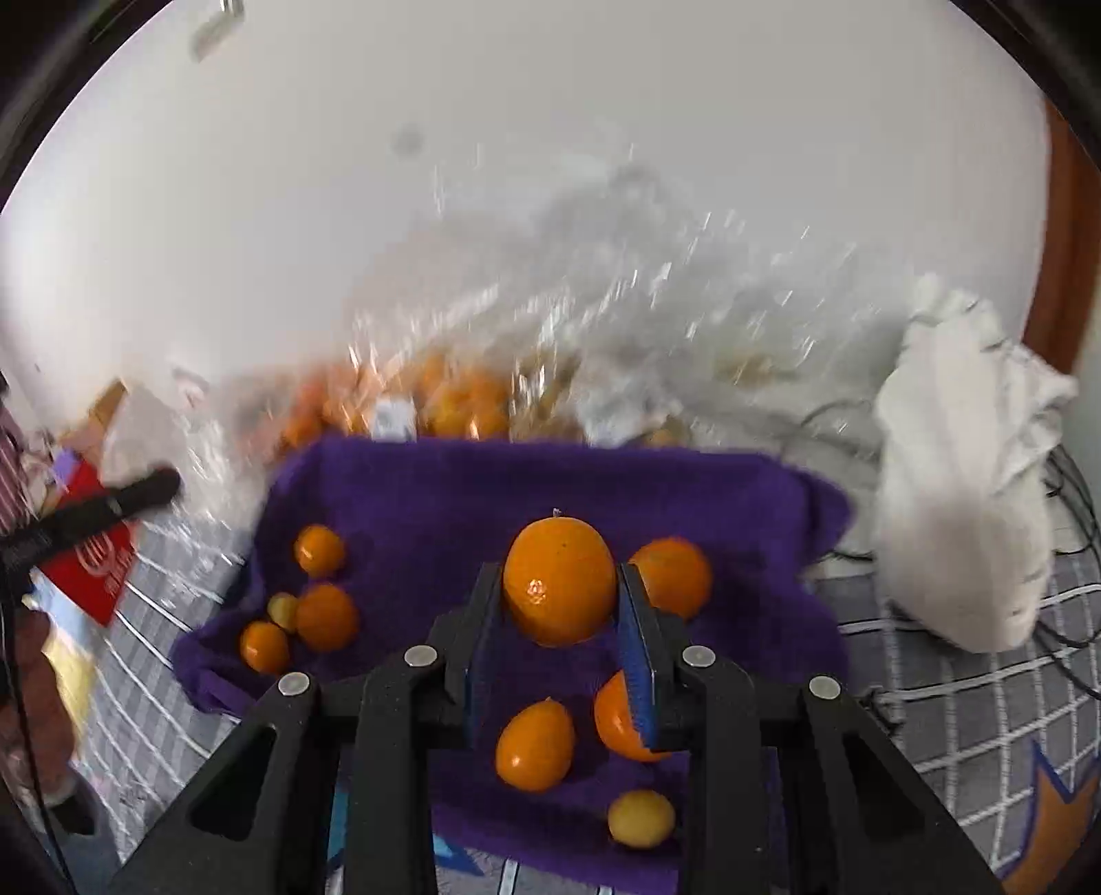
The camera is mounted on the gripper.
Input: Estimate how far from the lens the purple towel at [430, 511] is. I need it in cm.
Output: 27.1 centimetres
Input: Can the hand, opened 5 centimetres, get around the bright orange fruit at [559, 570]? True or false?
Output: true
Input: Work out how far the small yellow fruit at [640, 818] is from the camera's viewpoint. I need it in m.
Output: 0.114 metres
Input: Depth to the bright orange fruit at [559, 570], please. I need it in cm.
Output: 10.4 centimetres
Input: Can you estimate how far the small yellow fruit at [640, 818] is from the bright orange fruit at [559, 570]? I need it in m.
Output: 0.107 metres
